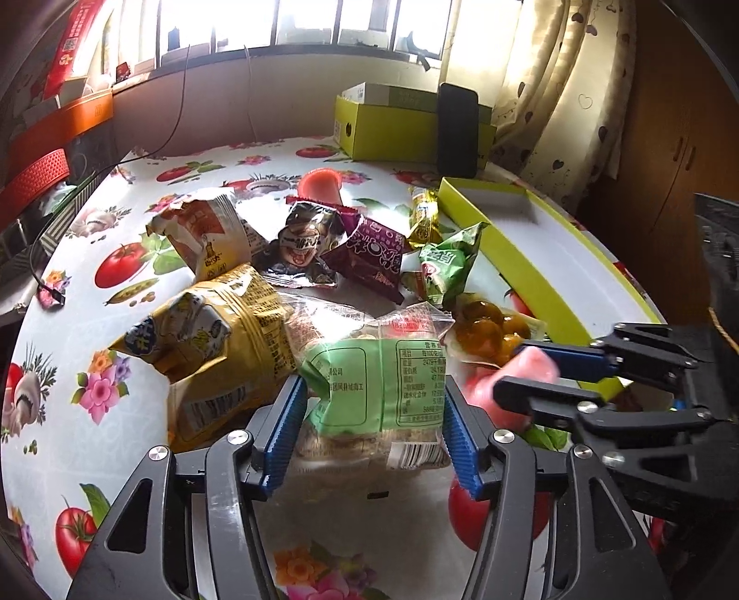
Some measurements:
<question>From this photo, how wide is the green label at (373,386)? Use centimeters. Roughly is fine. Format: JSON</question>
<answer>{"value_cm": 3}</answer>
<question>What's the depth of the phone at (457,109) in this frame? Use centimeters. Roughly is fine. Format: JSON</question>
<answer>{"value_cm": 35}</answer>
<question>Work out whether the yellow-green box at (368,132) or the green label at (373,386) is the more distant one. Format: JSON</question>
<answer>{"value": "yellow-green box"}</answer>
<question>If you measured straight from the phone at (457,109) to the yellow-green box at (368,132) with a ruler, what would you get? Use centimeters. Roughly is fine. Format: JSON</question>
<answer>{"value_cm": 15}</answer>
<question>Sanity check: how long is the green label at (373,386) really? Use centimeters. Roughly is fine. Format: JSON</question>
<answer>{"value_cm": 5}</answer>
